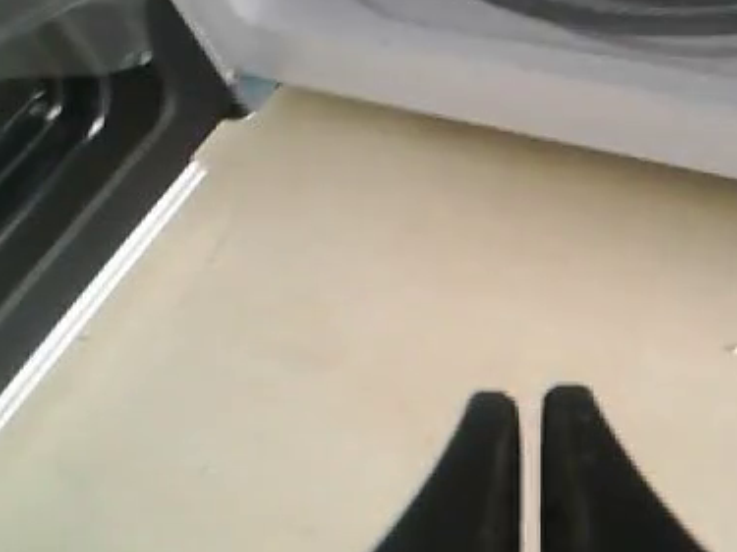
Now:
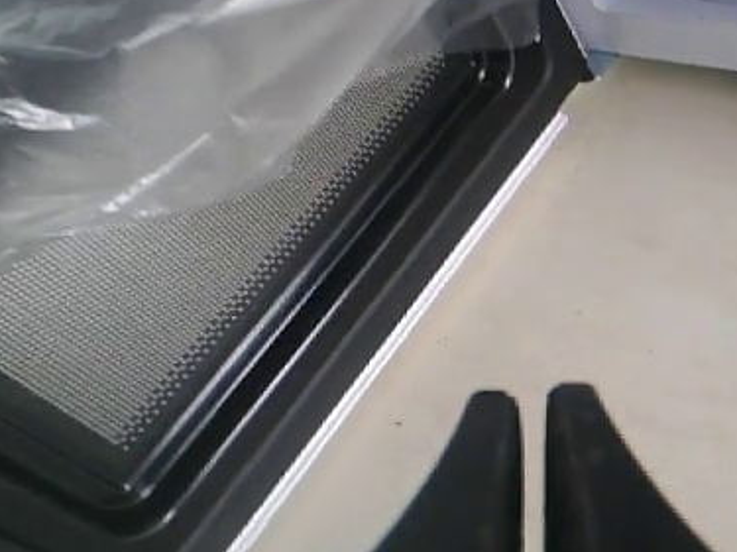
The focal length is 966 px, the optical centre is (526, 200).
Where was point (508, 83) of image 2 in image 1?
[99, 124]
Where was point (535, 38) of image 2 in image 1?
[143, 59]
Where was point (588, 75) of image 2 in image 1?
[237, 110]
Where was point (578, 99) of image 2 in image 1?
[222, 143]
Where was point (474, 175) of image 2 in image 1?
[42, 264]
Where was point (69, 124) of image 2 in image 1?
out of view
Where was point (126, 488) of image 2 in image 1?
out of view
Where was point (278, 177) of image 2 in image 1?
out of view
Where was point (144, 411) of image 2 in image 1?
out of view
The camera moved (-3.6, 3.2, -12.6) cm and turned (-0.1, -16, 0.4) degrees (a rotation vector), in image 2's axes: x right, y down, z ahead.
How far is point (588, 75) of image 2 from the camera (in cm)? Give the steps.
Match in image 1: (237, 110)
Lens distortion: small
Without the rotation = (237, 110) rotated by (0.1, 16, -0.4) degrees = (514, 113)
Disparity in x = 514 − 588 = -74 px
Pixels from centre = 514 − 526 = -12 px
Depth = (focal length × move right − pixels from centre × move ahead) ÷ disparity = (966 × (-3.6) − (-12) × (-12.6)) ÷ (-74) = (-3477.6 − 151.2) ÷ (-74) = -3628.8 ÷ (-74) = 49.0 cm
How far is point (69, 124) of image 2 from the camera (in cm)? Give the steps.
Match in image 1: out of view, so can't triangulate
Depth ≈ 27.7 cm
